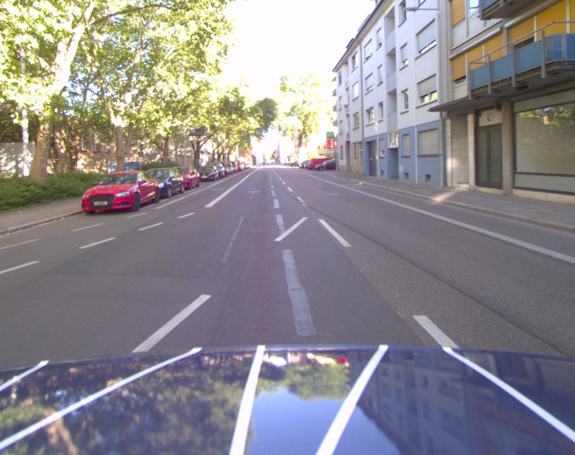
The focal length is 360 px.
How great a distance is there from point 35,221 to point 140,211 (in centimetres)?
333

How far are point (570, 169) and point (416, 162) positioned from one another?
8.51 m

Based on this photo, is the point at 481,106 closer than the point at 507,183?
No

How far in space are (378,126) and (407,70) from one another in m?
6.80

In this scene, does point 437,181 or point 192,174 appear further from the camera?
point 192,174

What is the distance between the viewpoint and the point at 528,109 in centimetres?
1219

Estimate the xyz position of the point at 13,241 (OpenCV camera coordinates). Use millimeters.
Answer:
(-6720, 329, 8573)

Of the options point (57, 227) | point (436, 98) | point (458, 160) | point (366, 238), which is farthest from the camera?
point (436, 98)

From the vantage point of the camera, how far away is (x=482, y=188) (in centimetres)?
1525

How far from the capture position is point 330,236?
8226 mm

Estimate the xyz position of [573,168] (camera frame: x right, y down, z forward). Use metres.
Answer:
(10.03, -2.20, 13.36)

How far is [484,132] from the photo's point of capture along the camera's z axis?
14.5 metres

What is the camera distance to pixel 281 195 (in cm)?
1723

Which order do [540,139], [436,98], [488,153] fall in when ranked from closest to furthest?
[540,139] → [488,153] → [436,98]

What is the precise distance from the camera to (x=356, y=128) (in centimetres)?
3446

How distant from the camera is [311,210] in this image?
1228 centimetres

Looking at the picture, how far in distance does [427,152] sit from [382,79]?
9.40m

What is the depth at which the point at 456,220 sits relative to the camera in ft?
34.2

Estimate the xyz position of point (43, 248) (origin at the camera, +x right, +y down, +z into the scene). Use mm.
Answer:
(-5315, 440, 7692)

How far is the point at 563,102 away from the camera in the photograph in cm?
1081

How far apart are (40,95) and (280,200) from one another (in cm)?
1000

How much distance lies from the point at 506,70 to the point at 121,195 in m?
12.7

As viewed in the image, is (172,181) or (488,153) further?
(172,181)
